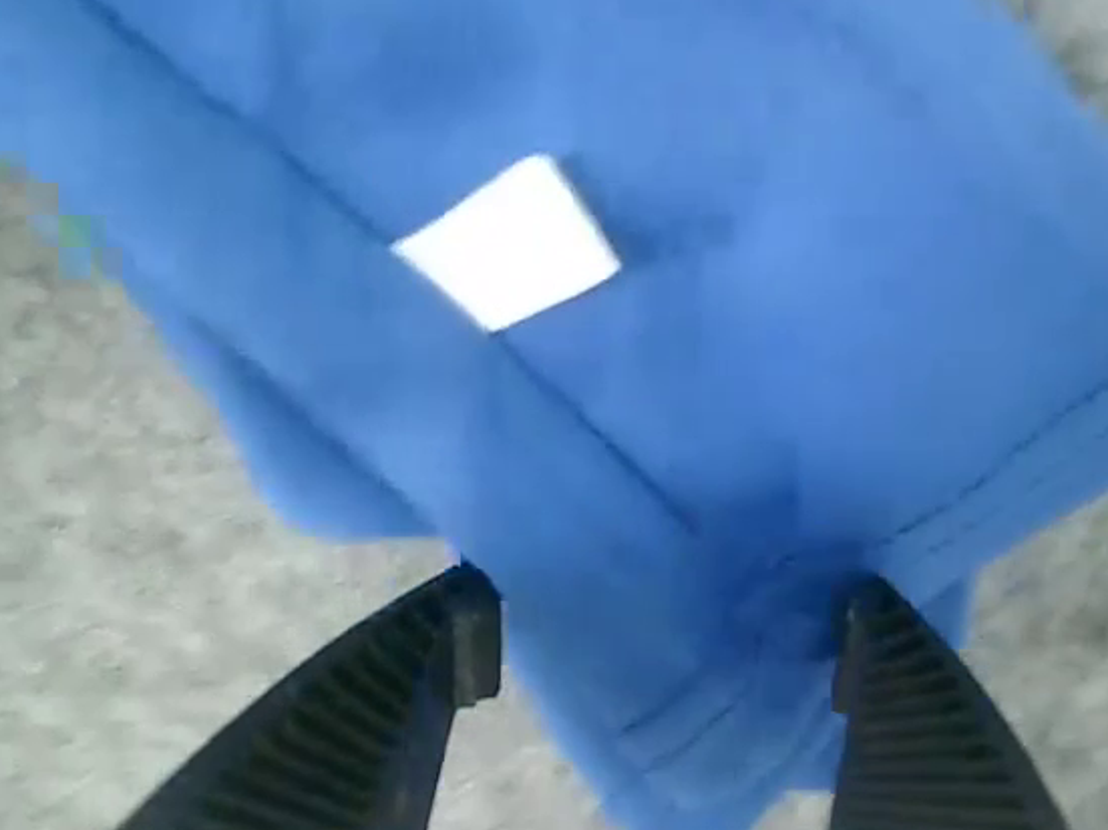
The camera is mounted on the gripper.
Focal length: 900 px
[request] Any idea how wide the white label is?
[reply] 2.5 cm
